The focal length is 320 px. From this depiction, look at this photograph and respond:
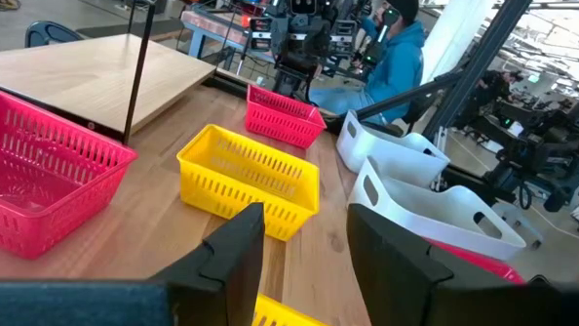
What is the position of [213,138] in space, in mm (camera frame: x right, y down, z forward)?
(-97, -32, 404)

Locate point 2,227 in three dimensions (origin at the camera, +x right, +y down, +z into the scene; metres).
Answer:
(-0.190, 0.043, 0.203)

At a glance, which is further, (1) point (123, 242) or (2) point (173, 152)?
(2) point (173, 152)

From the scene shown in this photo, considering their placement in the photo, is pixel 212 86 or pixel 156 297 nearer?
pixel 156 297

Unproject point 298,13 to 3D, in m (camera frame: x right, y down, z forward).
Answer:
(0.015, -0.251, 0.528)

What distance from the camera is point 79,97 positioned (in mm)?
355

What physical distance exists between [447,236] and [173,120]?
1.371 ft

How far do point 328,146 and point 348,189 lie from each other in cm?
16.3

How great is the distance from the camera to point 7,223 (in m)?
0.20

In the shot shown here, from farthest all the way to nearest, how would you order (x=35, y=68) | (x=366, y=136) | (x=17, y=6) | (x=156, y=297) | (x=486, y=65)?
(x=17, y=6), (x=486, y=65), (x=366, y=136), (x=35, y=68), (x=156, y=297)

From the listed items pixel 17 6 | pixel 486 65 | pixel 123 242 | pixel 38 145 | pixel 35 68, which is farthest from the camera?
pixel 17 6

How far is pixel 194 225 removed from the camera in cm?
31.9

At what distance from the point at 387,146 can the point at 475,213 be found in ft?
0.57

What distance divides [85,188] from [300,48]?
17.03 inches

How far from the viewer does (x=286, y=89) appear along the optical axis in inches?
28.24

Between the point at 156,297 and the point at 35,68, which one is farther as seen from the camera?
the point at 35,68

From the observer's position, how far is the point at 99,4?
158.62 inches

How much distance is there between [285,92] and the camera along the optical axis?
0.72 metres

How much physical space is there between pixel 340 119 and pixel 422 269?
0.71 metres

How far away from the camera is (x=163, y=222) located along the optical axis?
1.004 ft

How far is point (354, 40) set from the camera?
564 millimetres

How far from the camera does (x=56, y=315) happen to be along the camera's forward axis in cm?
3.4

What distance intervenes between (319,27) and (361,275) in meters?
0.51
